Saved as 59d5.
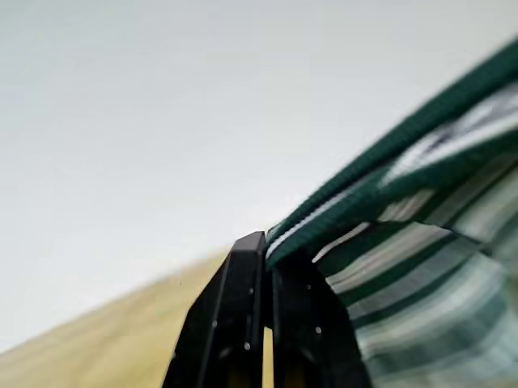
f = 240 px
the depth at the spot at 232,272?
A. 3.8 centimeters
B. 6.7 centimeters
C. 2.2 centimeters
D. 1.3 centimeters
B. 6.7 centimeters
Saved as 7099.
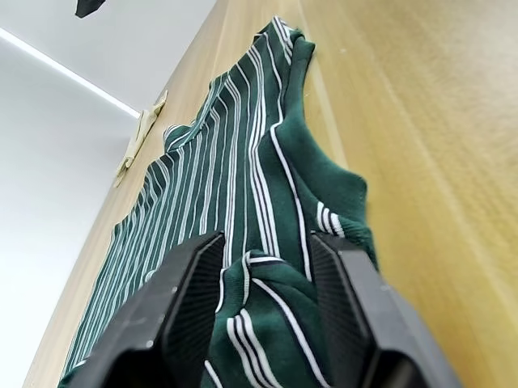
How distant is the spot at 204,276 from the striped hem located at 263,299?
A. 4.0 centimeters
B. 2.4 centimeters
A. 4.0 centimeters
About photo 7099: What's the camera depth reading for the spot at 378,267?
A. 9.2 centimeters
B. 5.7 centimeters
A. 9.2 centimeters
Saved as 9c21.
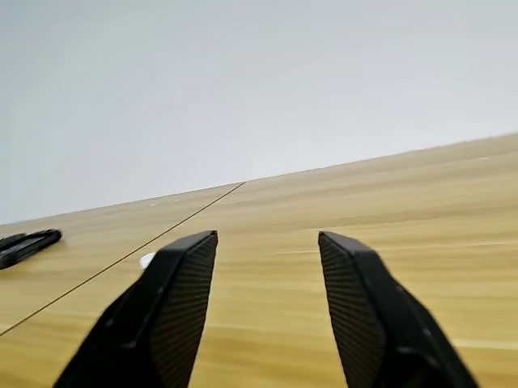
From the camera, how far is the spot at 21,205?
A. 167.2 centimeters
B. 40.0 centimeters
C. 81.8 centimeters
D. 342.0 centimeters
C. 81.8 centimeters
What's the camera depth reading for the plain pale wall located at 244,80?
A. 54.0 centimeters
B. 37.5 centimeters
A. 54.0 centimeters
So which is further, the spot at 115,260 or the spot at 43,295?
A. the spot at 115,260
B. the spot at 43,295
A. the spot at 115,260
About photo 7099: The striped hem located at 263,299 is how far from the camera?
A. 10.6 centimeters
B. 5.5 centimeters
A. 10.6 centimeters
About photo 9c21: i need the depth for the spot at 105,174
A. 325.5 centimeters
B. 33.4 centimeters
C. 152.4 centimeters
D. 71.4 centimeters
D. 71.4 centimeters
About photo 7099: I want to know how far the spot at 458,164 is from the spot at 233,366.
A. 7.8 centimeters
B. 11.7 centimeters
B. 11.7 centimeters
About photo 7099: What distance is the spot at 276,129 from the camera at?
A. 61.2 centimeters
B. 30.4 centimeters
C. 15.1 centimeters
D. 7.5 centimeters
C. 15.1 centimeters
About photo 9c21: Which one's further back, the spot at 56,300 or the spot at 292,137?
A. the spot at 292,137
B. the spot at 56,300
A. the spot at 292,137
